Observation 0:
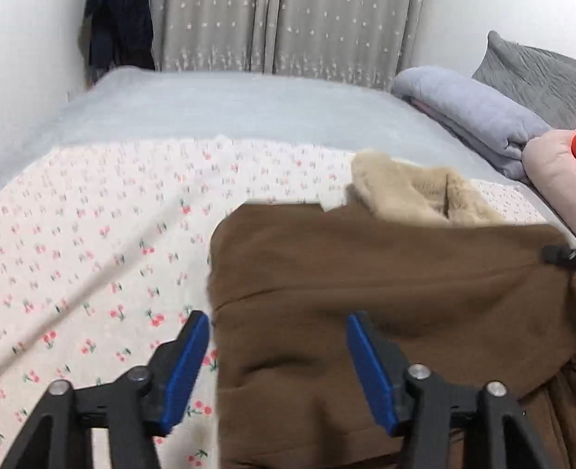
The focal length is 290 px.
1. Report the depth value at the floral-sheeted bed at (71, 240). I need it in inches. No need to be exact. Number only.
10
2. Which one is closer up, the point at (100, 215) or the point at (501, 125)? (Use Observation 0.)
point at (100, 215)
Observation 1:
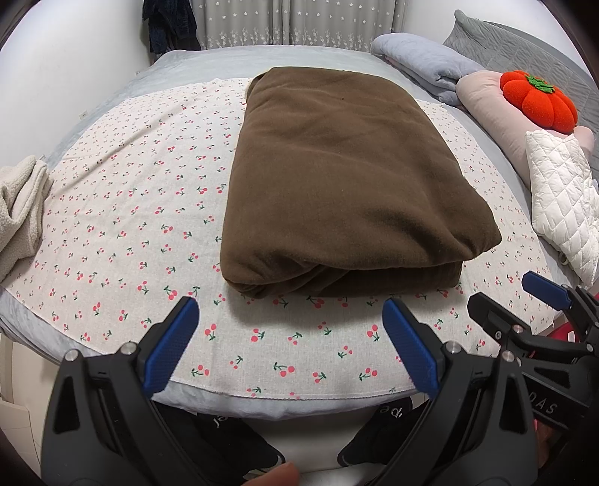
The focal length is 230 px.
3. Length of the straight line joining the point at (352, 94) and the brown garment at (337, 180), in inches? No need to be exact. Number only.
7
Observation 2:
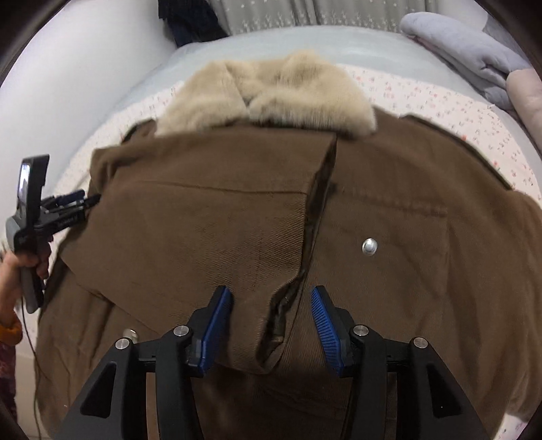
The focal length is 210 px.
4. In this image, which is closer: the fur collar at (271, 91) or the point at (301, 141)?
point at (301, 141)
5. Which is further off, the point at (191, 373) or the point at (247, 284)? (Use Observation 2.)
point at (247, 284)
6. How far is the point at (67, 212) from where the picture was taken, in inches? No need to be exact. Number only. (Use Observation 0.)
11
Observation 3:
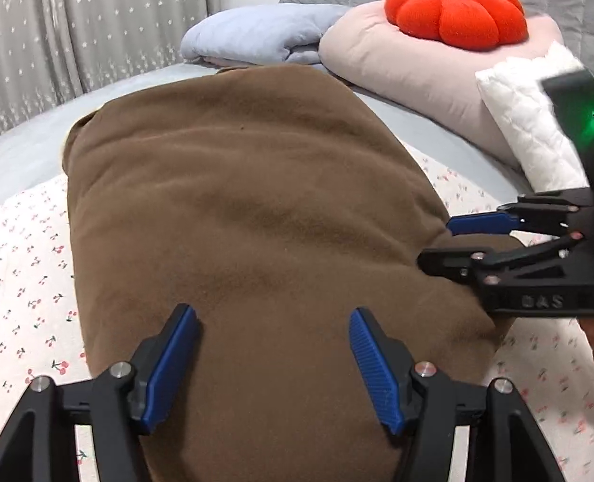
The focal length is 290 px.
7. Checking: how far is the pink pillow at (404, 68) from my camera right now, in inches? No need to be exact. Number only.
19
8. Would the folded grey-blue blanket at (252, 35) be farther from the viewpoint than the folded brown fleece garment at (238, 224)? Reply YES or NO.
YES
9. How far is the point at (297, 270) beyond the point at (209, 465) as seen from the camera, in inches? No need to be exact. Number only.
2
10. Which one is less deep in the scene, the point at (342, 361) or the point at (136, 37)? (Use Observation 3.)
point at (342, 361)
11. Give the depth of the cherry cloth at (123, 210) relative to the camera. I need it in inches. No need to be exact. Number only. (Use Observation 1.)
11
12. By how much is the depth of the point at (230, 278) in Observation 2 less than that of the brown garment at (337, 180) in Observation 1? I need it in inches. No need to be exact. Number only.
3
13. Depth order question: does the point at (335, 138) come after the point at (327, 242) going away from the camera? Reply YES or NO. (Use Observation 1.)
YES
